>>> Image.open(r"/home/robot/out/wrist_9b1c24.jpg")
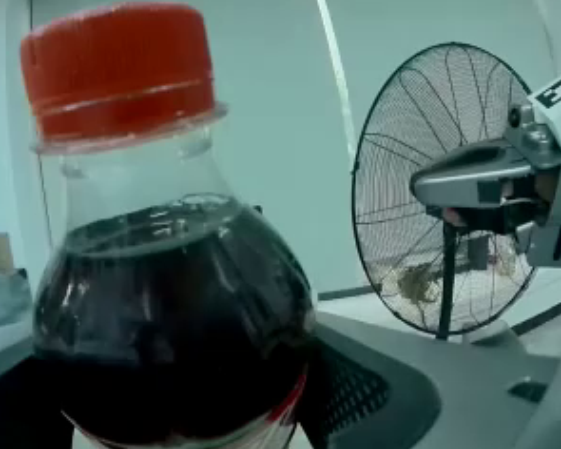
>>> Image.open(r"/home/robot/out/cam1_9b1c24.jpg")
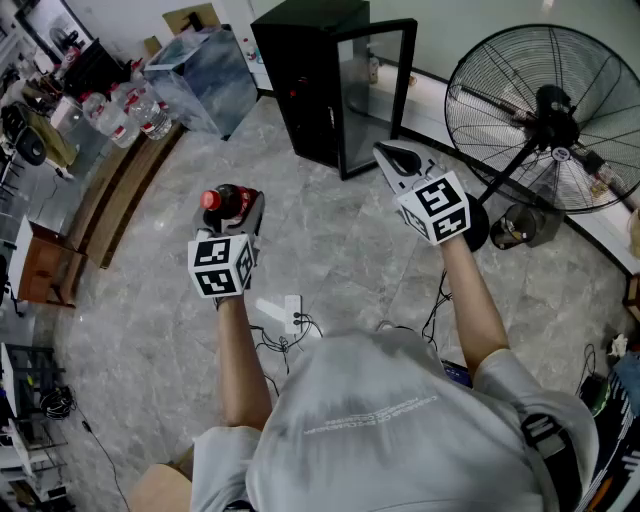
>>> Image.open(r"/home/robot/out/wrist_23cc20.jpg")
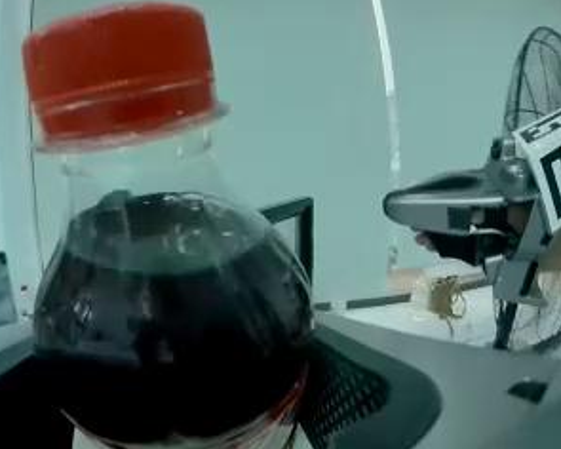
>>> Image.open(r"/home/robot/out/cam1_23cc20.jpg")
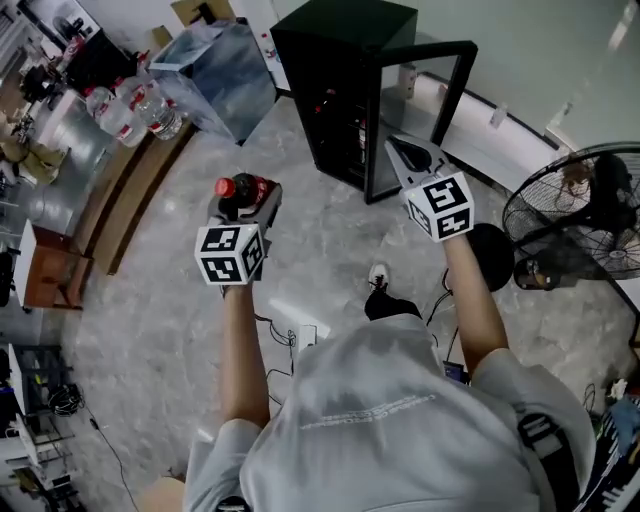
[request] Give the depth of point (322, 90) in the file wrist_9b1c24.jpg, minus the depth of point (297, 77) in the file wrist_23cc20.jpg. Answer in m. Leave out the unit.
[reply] 0.22
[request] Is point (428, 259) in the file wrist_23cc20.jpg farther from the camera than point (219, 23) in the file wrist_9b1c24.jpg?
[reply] Yes
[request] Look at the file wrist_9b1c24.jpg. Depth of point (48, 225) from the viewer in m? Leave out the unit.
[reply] 1.24
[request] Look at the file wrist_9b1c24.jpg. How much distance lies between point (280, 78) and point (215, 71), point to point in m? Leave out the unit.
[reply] 0.32
